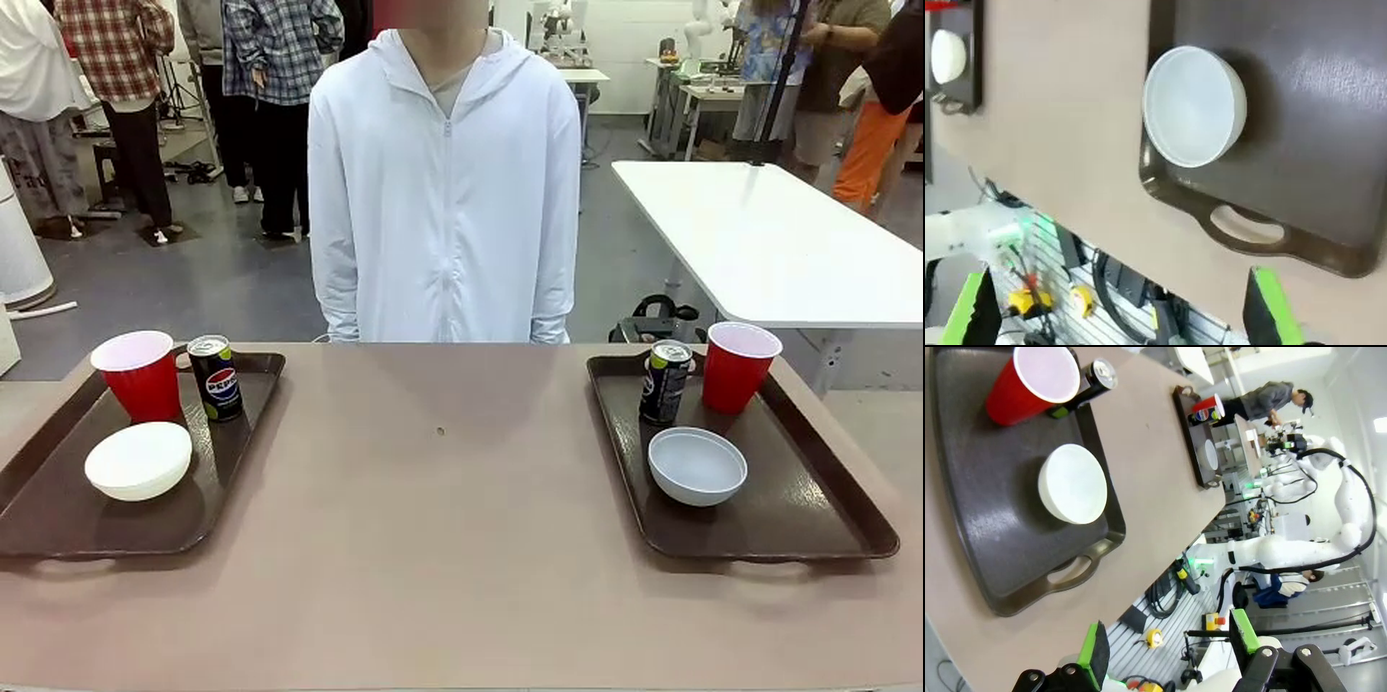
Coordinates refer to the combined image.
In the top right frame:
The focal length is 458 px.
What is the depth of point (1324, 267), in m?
0.35
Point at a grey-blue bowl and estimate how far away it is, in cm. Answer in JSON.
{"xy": [1194, 107], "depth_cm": 43.9}
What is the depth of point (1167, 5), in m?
0.48
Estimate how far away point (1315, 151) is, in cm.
37.6
